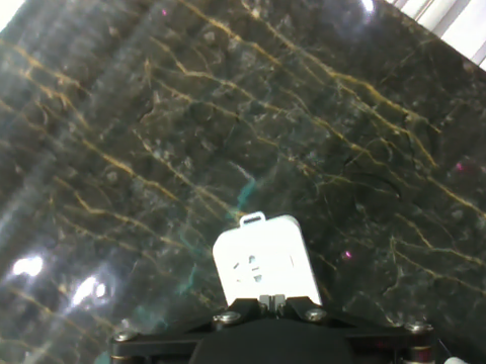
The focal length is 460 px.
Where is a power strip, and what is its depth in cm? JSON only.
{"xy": [263, 265], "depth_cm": 36.2}
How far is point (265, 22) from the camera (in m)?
0.373
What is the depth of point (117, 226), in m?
0.391
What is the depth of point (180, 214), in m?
0.388
